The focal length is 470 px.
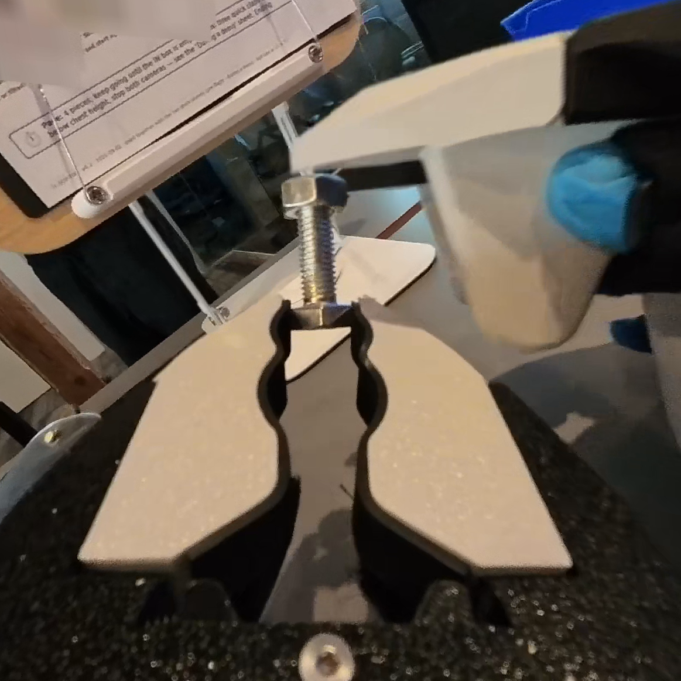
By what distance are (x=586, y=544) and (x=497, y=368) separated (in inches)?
6.80

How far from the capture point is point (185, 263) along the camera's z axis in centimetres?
118.3

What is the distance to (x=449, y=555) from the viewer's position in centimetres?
6.5

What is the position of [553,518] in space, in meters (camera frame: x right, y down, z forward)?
(0.031, 0.026, 0.071)

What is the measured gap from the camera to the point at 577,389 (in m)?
0.202

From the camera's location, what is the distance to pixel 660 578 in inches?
2.52

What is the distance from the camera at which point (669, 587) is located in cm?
6.3

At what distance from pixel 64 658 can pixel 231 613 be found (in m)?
0.019

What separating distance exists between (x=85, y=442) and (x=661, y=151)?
11.1 centimetres

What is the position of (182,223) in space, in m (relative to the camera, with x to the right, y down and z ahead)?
(-1.287, -0.956, 3.775)

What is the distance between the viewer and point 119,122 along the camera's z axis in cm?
30.7

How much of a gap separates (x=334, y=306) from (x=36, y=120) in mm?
279

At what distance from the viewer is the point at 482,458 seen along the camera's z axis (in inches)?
3.15

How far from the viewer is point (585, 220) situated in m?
0.092

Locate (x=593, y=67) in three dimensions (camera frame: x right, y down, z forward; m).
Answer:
(0.043, -0.047, 0.083)

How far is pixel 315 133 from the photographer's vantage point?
0.105 m
